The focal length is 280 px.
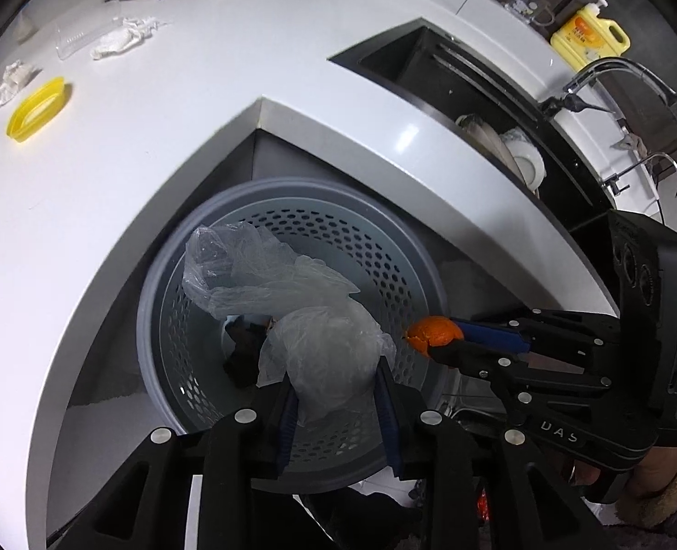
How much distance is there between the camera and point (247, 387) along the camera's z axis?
38.6 centimetres

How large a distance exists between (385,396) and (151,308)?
0.177 m

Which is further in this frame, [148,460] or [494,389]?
[494,389]

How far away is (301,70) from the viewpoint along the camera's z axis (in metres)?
0.204

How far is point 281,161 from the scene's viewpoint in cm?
26.4

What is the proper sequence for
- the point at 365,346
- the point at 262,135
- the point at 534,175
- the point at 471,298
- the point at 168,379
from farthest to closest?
the point at 534,175 → the point at 471,298 → the point at 262,135 → the point at 168,379 → the point at 365,346

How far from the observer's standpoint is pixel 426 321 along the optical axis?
165 mm

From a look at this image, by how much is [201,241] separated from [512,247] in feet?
0.789

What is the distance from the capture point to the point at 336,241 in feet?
1.048

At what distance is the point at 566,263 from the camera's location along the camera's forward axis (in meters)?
0.245

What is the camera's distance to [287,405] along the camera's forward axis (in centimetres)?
8.6

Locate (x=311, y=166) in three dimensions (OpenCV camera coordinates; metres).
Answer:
(-0.025, -0.102, 0.251)

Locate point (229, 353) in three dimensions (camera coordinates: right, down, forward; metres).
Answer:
(-0.168, 0.119, 0.400)

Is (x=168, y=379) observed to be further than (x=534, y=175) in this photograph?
No

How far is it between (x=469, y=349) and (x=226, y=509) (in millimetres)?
142

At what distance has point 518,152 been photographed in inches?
15.30

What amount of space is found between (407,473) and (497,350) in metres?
0.103

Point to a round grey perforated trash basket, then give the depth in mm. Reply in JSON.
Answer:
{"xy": [361, 224], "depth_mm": 275}
